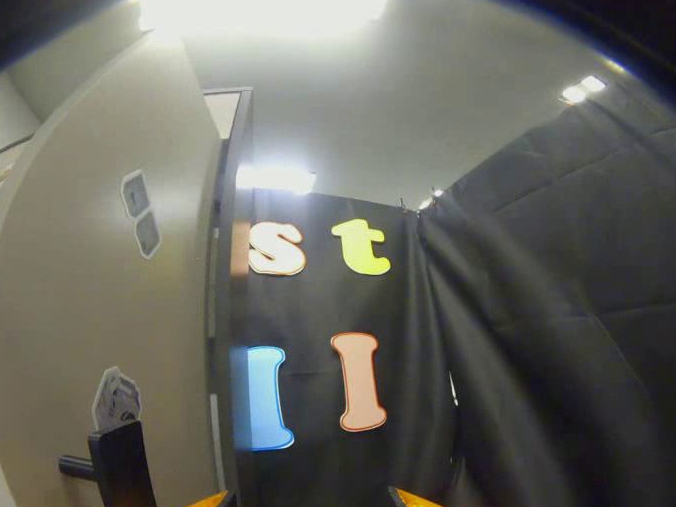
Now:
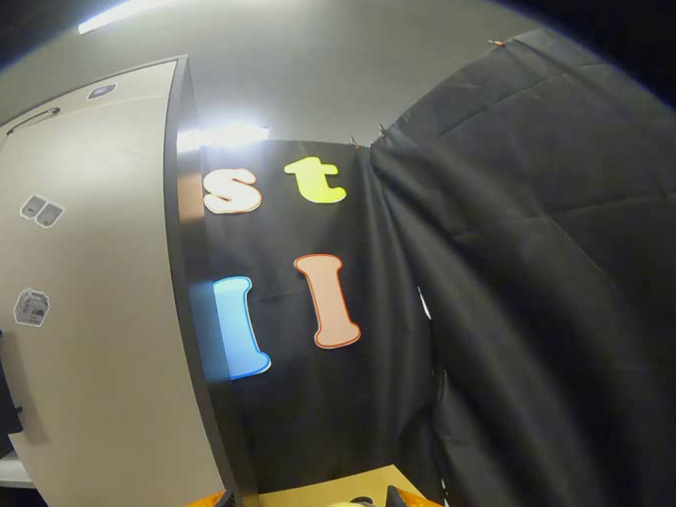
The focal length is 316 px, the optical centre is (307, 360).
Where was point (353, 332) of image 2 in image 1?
[380, 416]
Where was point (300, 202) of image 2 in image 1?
[343, 270]
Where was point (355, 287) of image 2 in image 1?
[388, 370]
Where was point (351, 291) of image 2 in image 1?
[384, 374]
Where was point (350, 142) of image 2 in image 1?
[399, 205]
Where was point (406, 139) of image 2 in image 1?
[458, 210]
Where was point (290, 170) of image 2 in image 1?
[336, 232]
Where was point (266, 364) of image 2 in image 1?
[288, 441]
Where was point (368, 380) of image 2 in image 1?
[387, 465]
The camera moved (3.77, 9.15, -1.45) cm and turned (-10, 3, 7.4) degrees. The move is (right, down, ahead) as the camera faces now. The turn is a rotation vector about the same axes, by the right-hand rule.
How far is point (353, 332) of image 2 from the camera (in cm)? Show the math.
Same point in image 1: (380, 416)
Lens distortion: too large to triangulate
Estimated depth ≈ 95.3 cm
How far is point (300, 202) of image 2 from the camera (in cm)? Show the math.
Same point in image 1: (343, 270)
Lens distortion: too large to triangulate
Estimated depth ≈ 94.4 cm
